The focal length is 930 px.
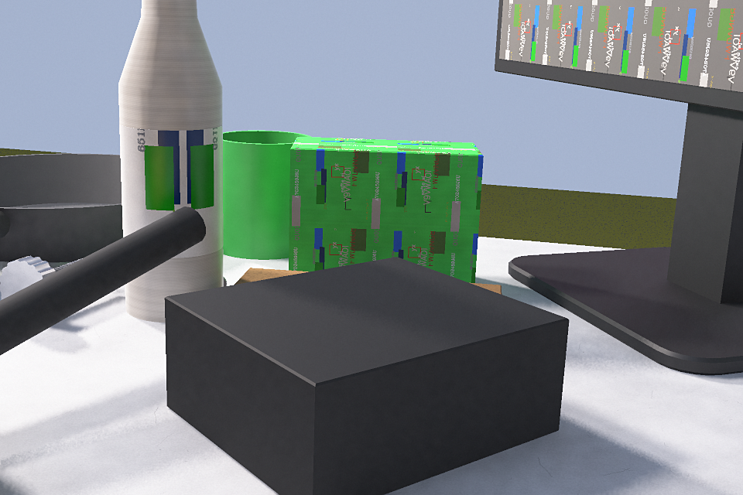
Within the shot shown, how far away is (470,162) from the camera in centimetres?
59.9

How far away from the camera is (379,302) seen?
426 mm

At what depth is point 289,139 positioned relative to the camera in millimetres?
740

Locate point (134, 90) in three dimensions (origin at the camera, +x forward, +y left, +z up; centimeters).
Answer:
(52.2, 13.4, 8.9)

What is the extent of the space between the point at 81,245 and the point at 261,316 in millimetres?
310

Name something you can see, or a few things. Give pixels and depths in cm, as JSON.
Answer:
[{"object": "box", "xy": [362, 374], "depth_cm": 34.4}]

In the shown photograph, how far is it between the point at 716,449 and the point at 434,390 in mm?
142

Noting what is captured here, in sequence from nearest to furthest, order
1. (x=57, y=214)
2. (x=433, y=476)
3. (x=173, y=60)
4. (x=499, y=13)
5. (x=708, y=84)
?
(x=433, y=476)
(x=173, y=60)
(x=708, y=84)
(x=57, y=214)
(x=499, y=13)

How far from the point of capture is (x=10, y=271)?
0.539 meters

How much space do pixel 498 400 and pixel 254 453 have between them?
0.105 meters

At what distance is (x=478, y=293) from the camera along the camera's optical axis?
0.445 m

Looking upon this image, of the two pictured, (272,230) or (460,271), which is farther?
(272,230)

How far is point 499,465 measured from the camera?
1.291ft

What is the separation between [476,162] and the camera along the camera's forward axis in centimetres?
59.9

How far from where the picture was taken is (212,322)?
1.282 feet

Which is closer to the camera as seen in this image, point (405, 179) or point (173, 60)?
point (173, 60)

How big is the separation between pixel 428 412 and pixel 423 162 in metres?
0.258

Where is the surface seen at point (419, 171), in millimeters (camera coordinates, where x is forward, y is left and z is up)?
(600, -31, 49)
